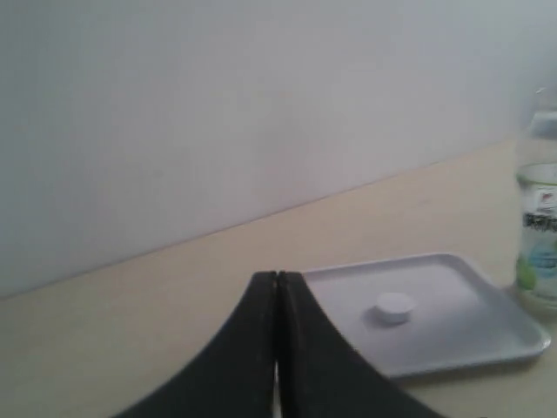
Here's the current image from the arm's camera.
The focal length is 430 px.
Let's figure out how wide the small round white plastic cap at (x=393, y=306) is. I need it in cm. About 3.8 centimetres
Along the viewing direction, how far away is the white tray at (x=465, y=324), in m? About 0.418 metres
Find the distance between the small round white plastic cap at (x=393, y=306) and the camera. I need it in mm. About 459 millimetres
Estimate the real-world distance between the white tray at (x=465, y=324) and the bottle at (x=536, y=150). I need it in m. About 0.179 metres
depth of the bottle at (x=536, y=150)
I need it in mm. About 408 millimetres
